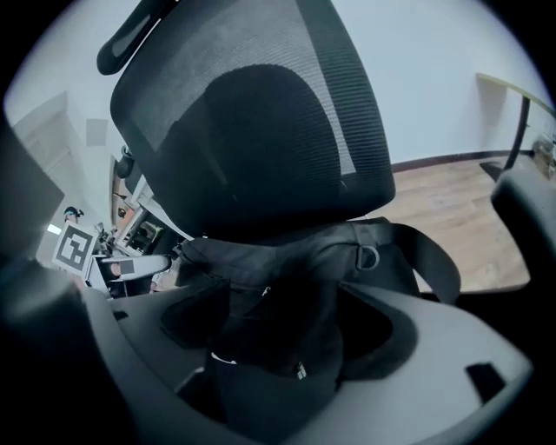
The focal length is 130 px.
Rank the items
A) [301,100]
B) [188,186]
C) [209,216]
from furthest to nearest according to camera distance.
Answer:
[209,216] → [188,186] → [301,100]

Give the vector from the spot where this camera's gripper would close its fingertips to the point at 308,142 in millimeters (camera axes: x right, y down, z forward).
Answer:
(40, -140, 26)

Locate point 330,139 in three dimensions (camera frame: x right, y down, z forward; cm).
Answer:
(5.6, -8.8, 12.5)

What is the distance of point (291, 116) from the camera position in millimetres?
117

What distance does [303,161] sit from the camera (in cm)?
14.9

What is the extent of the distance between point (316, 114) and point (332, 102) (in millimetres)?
20

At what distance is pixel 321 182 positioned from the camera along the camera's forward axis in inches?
6.51

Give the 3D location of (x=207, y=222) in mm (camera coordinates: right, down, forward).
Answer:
(-149, 7, 250)

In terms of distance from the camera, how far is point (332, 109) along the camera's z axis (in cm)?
10.3

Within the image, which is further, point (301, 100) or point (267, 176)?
point (267, 176)

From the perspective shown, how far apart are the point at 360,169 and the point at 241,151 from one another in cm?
14.9

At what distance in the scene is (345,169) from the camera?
145 mm

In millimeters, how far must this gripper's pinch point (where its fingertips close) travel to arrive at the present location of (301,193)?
123

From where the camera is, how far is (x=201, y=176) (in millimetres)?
182

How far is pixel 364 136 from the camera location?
0.112 meters

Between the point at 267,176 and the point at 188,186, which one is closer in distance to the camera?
the point at 267,176

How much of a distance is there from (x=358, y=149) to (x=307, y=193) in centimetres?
8.5

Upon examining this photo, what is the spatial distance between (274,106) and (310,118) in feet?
0.130

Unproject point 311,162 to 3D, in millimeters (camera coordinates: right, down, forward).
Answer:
(38, -70, 148)

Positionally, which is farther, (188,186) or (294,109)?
(188,186)

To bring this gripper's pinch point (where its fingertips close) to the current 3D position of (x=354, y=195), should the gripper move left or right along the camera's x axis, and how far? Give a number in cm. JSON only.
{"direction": "right", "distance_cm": 11.6}

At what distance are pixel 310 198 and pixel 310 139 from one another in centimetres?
8.1

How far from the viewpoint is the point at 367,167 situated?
0.135m

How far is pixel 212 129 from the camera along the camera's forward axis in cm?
13.7

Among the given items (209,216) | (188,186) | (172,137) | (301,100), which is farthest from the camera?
(209,216)

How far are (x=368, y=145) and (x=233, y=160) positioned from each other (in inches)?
6.57
